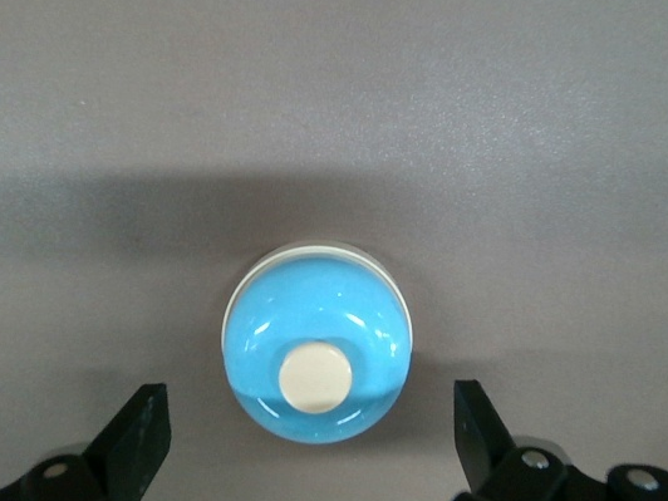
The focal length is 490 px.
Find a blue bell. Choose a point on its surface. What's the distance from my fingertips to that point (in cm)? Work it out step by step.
Where the fingertips would meet: pixel (311, 391), depth ≈ 16.4 cm
Blue bell: pixel (318, 344), depth ≈ 13.5 cm
Ahead = object depth − fingertip depth = 13.5 − 16.4 = -2.9 cm
Right of the fingertips ≈ 0.4 cm
Down from the fingertips ≈ -2.4 cm
Total distance = √(ahead² + right² + down²) = √((-2.9)² + 0.4² + (-2.4)²) = 3.8 cm
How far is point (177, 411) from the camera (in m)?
0.174
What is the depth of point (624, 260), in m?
0.170
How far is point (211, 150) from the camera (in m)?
0.166
